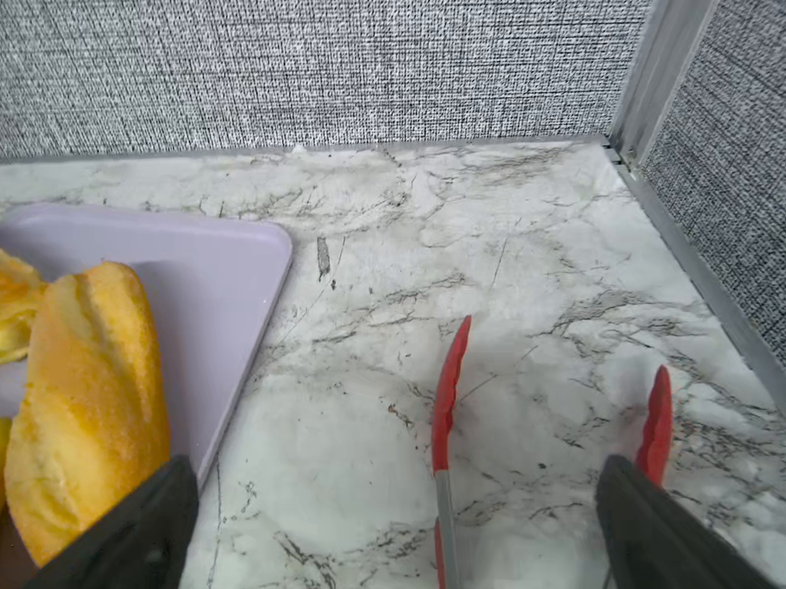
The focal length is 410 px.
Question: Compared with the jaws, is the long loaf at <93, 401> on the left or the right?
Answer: left

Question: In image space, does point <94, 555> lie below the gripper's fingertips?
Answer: yes

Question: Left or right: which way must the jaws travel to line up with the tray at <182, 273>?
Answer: left

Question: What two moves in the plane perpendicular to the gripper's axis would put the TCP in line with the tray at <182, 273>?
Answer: left 16.8 cm, then down 7.9 cm

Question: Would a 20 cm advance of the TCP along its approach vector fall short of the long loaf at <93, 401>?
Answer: no

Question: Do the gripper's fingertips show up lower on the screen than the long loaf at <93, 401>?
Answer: yes

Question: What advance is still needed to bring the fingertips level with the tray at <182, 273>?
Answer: 22.4 cm

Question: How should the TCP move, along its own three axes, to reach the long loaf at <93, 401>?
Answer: left 14.9 cm, then down 7.0 cm, then forward 9.0 cm

